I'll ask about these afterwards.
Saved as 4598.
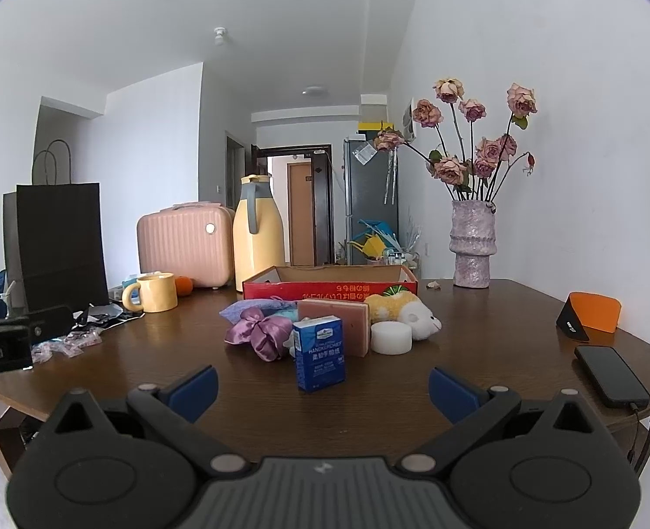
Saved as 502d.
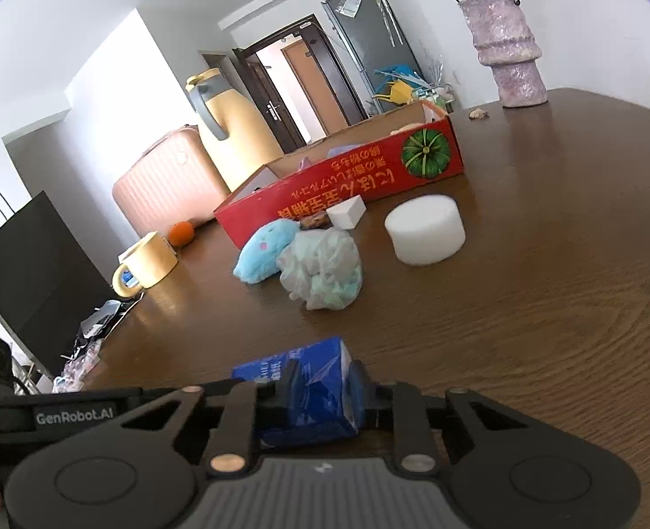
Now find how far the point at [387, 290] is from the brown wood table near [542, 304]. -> approximately 0.114 m
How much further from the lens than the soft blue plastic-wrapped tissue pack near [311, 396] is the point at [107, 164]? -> approximately 2.781 m
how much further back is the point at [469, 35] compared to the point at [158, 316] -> approximately 0.644 m
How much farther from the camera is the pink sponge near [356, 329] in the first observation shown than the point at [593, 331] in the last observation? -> 0.304 m
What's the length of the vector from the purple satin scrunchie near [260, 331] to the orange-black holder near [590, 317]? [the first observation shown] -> approximately 0.583 m
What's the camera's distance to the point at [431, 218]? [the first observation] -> approximately 2.068 m
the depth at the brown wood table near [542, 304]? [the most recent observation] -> approximately 0.157 m
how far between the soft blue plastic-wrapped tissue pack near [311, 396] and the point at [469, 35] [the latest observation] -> approximately 1.578 m
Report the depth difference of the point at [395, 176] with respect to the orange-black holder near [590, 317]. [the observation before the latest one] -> approximately 2.878 m
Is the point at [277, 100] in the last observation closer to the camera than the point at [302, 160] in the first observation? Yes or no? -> yes
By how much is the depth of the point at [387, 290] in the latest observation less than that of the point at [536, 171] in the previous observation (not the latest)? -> 0.536 m
